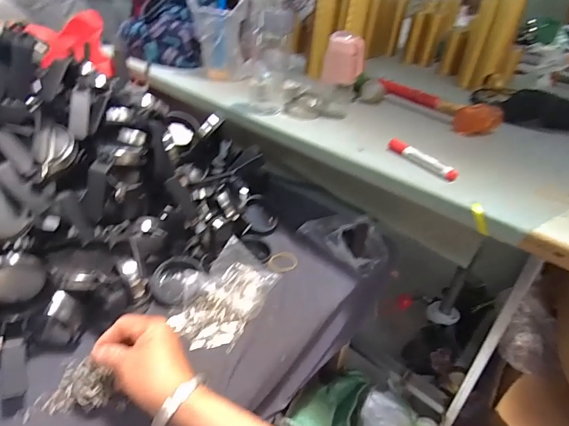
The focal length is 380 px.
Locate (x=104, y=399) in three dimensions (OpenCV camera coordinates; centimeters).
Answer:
(-18.4, 19.1, 39.0)

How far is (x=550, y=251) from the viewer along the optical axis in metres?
0.439

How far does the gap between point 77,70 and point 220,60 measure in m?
0.429

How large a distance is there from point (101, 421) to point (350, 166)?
0.456 m

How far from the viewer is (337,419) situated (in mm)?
804

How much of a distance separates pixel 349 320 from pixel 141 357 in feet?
1.300

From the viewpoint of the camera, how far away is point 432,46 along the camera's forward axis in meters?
1.520

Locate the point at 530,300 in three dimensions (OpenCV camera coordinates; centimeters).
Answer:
(54.7, 19.3, 84.4)

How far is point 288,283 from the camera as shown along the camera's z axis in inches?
23.55

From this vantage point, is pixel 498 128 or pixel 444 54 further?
pixel 444 54

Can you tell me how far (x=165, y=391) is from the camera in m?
0.344

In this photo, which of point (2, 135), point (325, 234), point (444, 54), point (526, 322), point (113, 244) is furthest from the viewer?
point (444, 54)

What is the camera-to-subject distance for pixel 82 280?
0.471 metres

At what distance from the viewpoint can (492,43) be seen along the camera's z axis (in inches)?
45.00

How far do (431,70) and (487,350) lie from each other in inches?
46.01

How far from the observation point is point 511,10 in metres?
1.064

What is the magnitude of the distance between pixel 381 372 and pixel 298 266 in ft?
1.634

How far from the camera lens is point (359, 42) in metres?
0.692

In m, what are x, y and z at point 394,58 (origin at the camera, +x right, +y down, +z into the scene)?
(0.496, -0.697, 1.713)

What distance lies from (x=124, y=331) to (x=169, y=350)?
50 millimetres

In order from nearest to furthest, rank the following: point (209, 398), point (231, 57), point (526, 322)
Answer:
point (209, 398) < point (526, 322) < point (231, 57)

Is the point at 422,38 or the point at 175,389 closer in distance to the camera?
the point at 175,389

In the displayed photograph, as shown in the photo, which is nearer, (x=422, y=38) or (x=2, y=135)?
(x=2, y=135)
